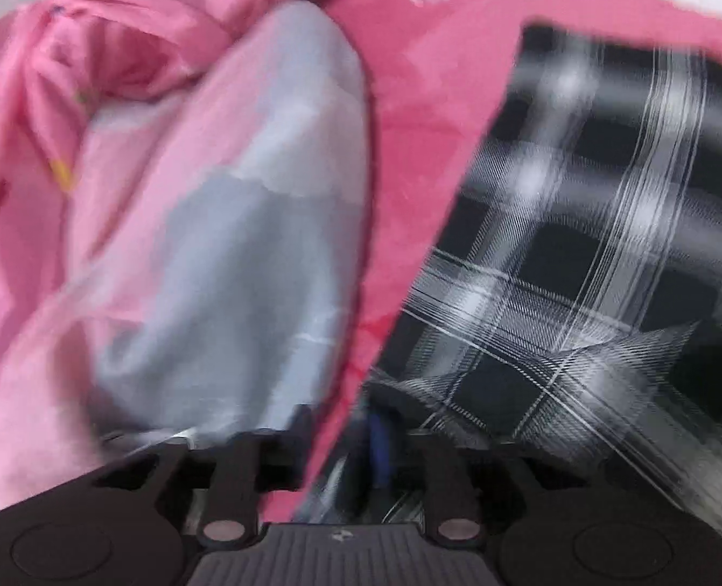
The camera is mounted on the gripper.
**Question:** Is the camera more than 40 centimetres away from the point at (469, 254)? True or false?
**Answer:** false

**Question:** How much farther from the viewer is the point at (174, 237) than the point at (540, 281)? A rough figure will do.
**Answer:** 5 centimetres

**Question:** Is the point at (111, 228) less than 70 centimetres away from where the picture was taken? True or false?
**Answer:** true

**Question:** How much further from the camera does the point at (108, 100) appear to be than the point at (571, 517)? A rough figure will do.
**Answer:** 30 centimetres

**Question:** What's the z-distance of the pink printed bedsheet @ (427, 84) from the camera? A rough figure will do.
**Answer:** 23 centimetres

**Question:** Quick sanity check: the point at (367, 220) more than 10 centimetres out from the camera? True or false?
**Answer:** true

